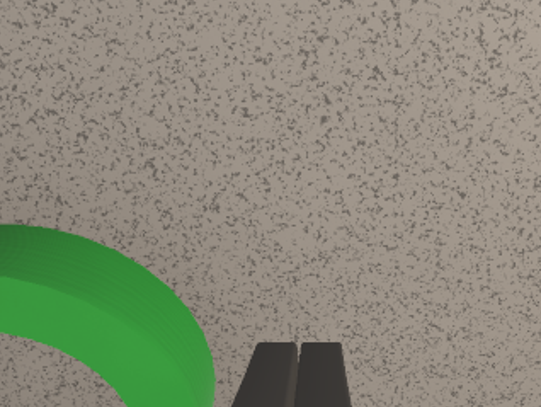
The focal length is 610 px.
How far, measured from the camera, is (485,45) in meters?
0.15

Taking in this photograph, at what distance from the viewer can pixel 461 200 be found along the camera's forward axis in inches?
6.66

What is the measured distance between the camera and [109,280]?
0.17 m

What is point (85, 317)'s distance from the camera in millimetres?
167

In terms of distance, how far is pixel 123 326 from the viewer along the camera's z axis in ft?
0.55

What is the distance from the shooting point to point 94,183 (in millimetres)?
176

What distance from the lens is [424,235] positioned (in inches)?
6.91

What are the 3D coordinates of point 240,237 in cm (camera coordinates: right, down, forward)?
(-0.8, 1.0, 18.0)

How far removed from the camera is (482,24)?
0.477 feet

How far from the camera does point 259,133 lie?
0.17 m
